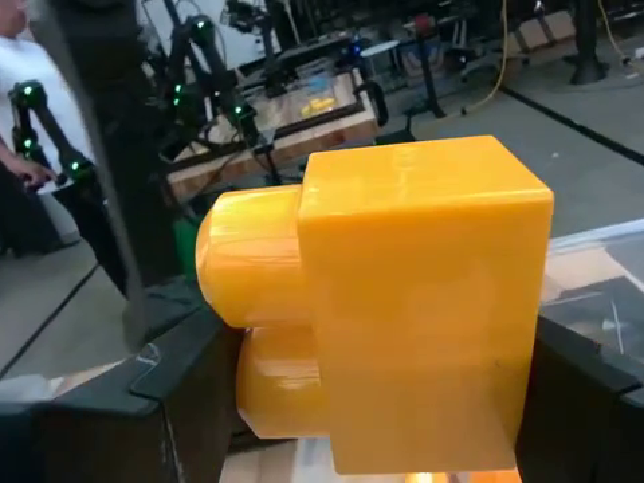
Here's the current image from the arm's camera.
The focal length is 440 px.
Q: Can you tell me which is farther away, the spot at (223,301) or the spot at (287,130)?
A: the spot at (287,130)
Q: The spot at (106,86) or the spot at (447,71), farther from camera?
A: the spot at (447,71)
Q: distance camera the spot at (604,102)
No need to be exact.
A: roughly 10 ft
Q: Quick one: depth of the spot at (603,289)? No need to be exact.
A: roughly 1 ft
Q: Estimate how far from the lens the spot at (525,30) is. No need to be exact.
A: roughly 13 ft
